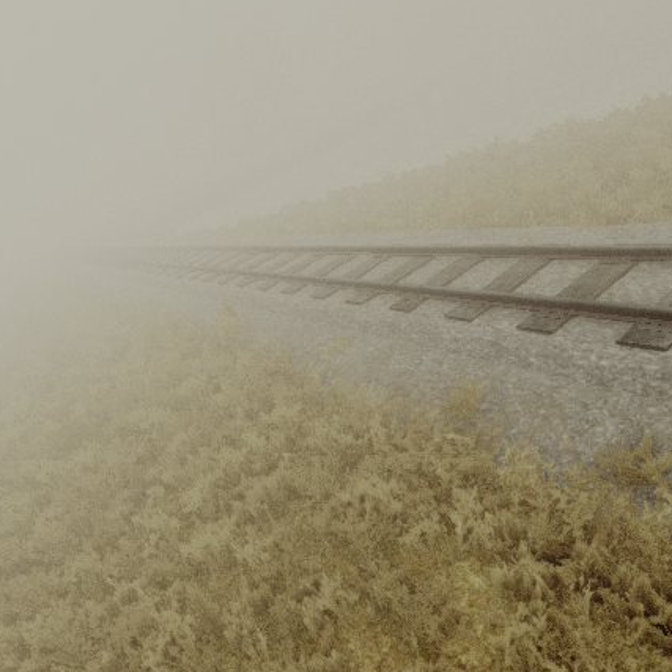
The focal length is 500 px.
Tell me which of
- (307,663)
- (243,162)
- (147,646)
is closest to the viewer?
(307,663)

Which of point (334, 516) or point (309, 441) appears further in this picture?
point (309, 441)

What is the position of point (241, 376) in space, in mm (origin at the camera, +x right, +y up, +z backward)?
(-1749, -759, -9013)

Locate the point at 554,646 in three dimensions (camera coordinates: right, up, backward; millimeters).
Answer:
(1464, -2105, -3450)

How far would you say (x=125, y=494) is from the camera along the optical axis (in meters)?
7.05

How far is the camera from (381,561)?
449cm

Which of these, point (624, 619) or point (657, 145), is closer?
point (624, 619)

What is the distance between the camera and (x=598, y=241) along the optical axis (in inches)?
332

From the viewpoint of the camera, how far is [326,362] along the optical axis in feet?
26.9

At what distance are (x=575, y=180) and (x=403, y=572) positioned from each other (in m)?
11.3

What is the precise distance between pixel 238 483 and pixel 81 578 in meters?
2.31

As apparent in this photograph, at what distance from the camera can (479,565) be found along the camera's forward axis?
4.68 meters

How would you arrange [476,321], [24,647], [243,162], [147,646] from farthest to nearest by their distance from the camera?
[243,162], [476,321], [24,647], [147,646]

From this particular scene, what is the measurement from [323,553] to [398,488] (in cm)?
108

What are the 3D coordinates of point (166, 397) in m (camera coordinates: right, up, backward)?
(-3.19, -1.16, -9.08)

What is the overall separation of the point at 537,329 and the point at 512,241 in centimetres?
364

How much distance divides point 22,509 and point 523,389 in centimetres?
723

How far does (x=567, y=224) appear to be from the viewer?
10838 mm

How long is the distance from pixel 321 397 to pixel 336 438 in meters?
1.60

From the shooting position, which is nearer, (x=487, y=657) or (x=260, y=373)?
(x=487, y=657)

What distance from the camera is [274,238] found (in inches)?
732

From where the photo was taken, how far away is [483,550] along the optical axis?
183 inches
